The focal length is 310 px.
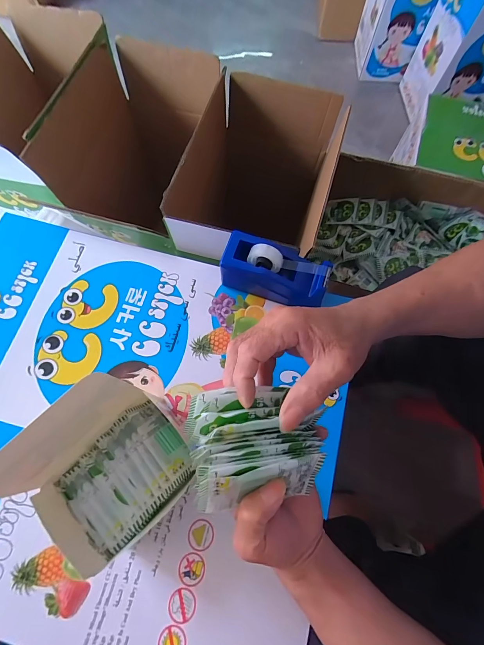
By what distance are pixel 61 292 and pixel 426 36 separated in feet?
5.456

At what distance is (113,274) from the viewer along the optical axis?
480mm

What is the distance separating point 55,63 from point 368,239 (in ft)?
2.699

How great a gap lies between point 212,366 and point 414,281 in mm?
273

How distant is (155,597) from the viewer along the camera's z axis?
14.02 inches

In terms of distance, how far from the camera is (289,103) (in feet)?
1.916

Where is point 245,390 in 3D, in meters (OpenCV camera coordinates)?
(0.003, 0.054, 0.245)

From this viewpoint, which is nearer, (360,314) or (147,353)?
(360,314)

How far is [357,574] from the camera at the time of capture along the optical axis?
0.291m

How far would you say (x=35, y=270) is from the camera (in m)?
0.482

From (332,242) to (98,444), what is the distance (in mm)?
634

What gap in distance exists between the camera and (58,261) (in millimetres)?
486

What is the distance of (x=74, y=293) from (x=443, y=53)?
158.9 centimetres

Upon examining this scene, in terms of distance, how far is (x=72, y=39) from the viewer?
65.4cm

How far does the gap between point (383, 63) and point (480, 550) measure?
5.977ft

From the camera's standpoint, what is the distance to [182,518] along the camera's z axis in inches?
14.94

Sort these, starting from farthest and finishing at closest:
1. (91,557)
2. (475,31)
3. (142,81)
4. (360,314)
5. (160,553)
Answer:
(475,31) → (142,81) → (160,553) → (91,557) → (360,314)

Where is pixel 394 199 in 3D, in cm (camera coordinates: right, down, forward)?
(35.4, -28.6, 71.7)

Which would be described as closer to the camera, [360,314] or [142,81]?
[360,314]

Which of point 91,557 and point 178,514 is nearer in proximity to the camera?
point 91,557

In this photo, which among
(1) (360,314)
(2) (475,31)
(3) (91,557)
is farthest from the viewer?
(2) (475,31)

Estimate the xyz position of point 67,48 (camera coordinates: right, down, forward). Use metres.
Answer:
(-0.381, -0.597, 0.673)

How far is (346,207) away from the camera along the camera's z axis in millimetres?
743
